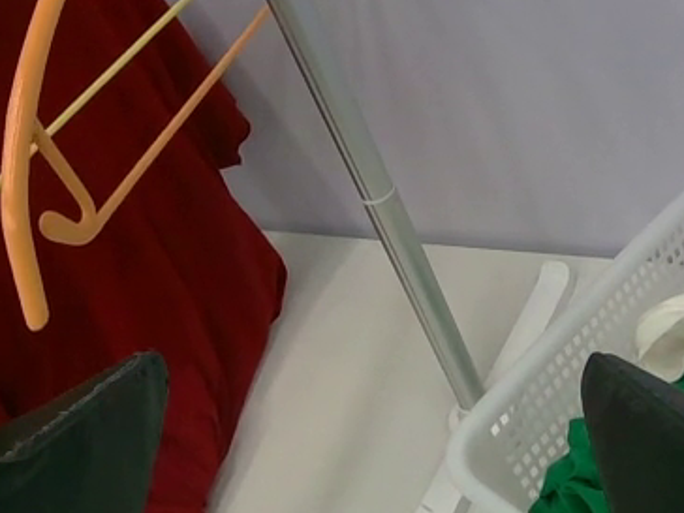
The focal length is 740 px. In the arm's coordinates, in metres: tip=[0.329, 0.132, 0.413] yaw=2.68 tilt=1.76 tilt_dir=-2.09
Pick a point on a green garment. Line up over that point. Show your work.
Green garment: pixel (572, 504)
Spot straight below the gripper: below the picture
Gap right in the picture ≈ 0.025 m
Gap up in the picture ≈ 0.154 m
Picture right, in the arm's axes = (cos(yaw), sin(yaw)) = (cos(2.68), sin(2.68)) = (-0.895, 0.445)
Picture up, in the arm's axes = (-sin(yaw), cos(yaw)) = (-0.445, -0.895)
Move = gap right * picture right + gap up * picture up = 0.025 * (-0.895, 0.445) + 0.154 * (-0.445, -0.895) = (-0.091, -0.127) m
Goal = tip + move = (0.329, 0.132) + (-0.091, -0.127) = (0.238, 0.005) m
Distance to move = sqrt((-0.091)^2 + (-0.127)^2) = 0.156 m
Lined up already (within 0.02 m)? 0.156 >= 0.02, so no
